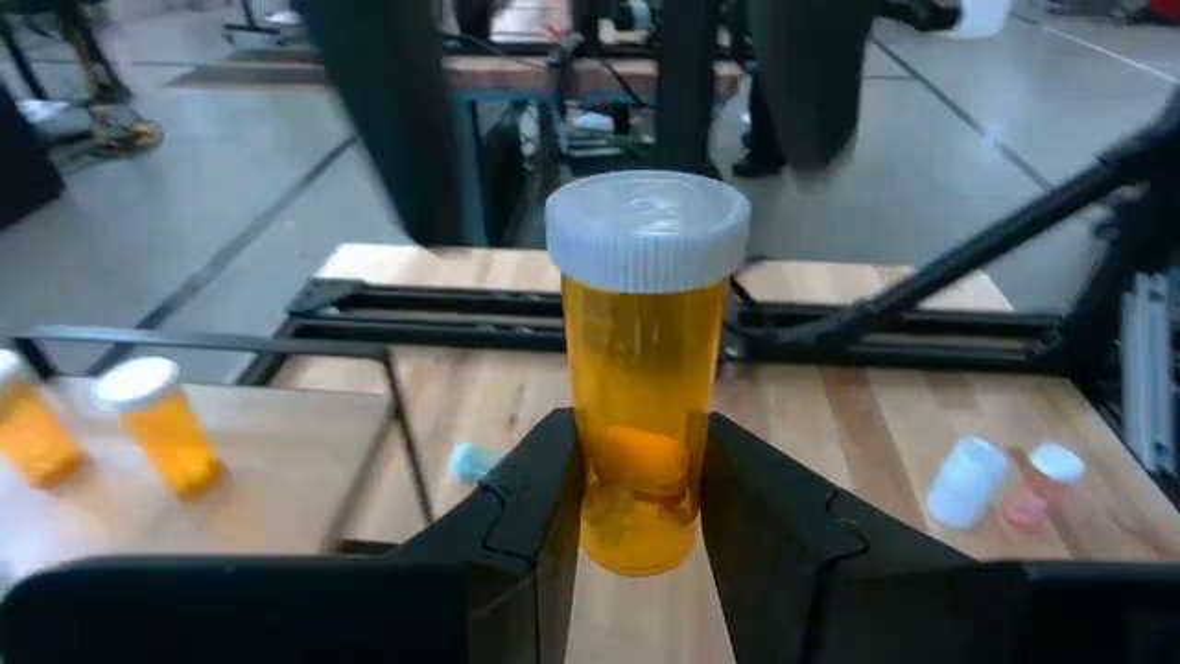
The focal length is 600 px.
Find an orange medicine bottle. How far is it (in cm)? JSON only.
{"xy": [137, 390], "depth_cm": 23.3}
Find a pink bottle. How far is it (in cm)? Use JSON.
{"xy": [1059, 467], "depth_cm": 37.7}
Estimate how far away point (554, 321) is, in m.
0.586
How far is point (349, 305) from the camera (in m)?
0.613
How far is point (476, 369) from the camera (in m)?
0.553
